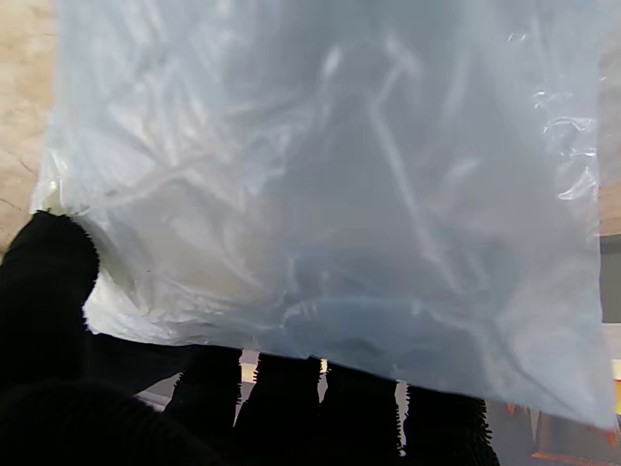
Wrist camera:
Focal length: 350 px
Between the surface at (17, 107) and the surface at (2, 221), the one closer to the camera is the surface at (17, 107).
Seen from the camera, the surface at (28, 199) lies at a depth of 23 cm.
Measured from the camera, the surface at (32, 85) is 12 cm away.
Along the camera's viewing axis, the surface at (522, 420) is 36 cm out.
